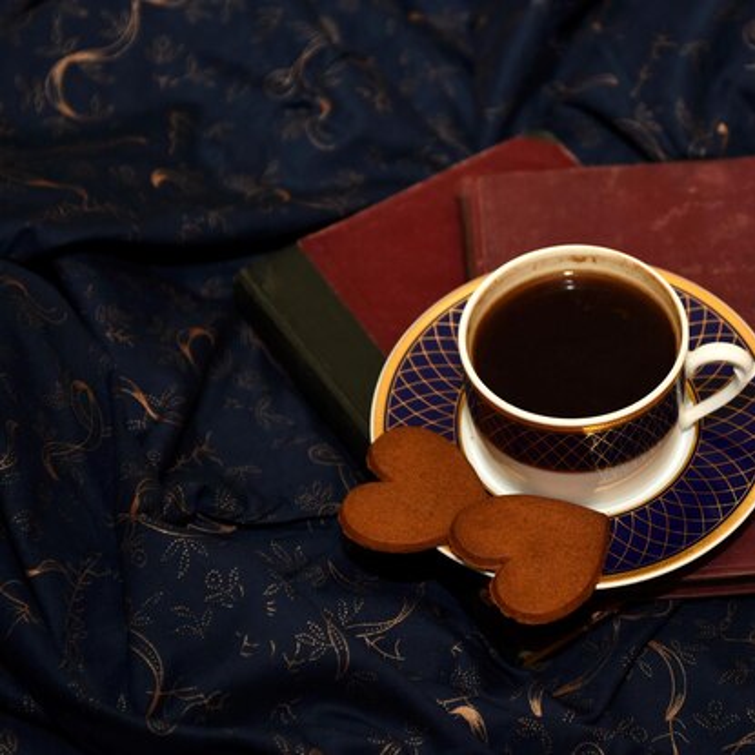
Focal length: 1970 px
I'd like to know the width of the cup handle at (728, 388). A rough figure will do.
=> around 2 centimeters
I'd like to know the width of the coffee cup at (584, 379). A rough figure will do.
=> around 9 centimeters
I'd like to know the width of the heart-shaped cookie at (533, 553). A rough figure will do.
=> around 5 centimeters
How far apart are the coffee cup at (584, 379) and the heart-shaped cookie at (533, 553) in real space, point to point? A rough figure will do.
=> around 6 centimeters
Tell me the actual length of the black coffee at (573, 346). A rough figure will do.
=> around 7 centimeters
